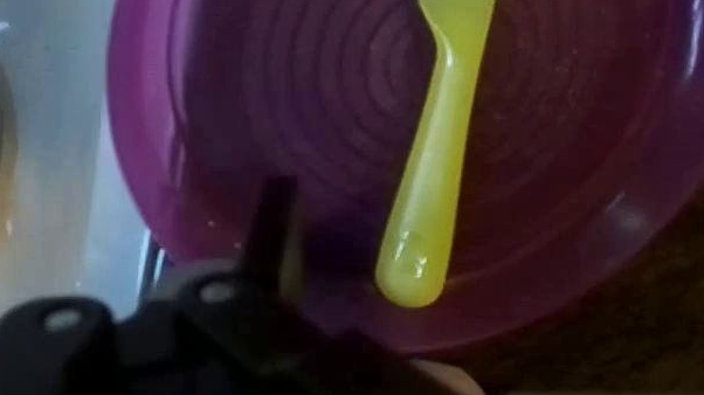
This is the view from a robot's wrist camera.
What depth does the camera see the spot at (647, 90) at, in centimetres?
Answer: 28 centimetres
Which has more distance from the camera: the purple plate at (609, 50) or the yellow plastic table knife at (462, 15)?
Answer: the purple plate
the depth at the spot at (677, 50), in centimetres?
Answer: 28 centimetres
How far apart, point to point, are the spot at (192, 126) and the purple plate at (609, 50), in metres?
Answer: 0.13 metres
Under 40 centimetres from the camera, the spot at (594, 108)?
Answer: yes
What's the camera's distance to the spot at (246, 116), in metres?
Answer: 0.25 metres
